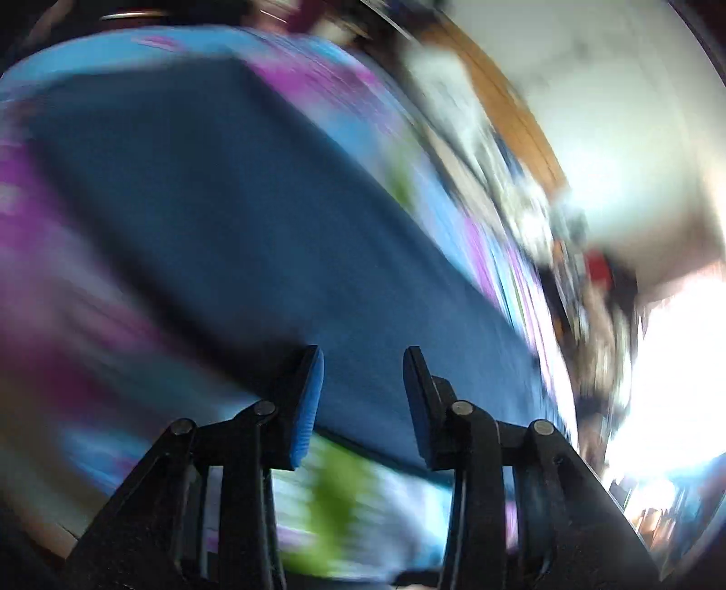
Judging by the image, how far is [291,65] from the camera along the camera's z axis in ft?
0.856

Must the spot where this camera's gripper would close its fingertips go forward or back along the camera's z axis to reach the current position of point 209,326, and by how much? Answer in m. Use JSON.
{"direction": "back", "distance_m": 0.042}

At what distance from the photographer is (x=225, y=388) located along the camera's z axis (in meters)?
0.085

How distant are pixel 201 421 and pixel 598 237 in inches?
101.11

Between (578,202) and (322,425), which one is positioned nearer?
(322,425)

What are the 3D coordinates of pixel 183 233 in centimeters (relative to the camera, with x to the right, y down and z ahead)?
(-6.9, -2.2, 9.0)

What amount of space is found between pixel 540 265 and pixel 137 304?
173.6 centimetres

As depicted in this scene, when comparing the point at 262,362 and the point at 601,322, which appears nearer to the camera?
the point at 262,362

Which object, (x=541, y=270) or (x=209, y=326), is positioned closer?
(x=209, y=326)

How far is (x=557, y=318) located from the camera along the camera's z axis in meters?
1.415

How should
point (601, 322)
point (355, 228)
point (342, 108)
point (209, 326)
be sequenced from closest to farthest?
1. point (209, 326)
2. point (355, 228)
3. point (342, 108)
4. point (601, 322)

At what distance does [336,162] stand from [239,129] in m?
0.078

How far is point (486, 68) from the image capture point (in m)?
1.118

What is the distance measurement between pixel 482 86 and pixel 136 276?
72.82 inches

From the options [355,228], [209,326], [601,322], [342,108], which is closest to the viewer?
[209,326]

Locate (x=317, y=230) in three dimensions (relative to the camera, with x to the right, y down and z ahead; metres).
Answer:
(-0.024, -0.032, 0.149)

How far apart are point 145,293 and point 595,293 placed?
226.2 centimetres

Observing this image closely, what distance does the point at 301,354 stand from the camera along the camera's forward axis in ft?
0.377

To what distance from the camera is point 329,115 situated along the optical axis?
0.256 meters

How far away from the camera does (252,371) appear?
9.5 cm

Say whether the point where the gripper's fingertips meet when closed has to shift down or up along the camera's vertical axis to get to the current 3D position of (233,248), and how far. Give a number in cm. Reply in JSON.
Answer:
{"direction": "up", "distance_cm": 5.2}

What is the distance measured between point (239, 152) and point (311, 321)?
0.315ft

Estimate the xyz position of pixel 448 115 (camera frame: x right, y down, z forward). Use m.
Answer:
(0.356, -0.724, 0.952)

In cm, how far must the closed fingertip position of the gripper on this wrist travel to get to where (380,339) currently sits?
2.8

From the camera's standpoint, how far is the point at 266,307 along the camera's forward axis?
11.0 cm

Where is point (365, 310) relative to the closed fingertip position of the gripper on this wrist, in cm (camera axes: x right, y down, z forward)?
(0.2, -2.4, 2.4)

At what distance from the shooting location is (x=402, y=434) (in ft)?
0.458
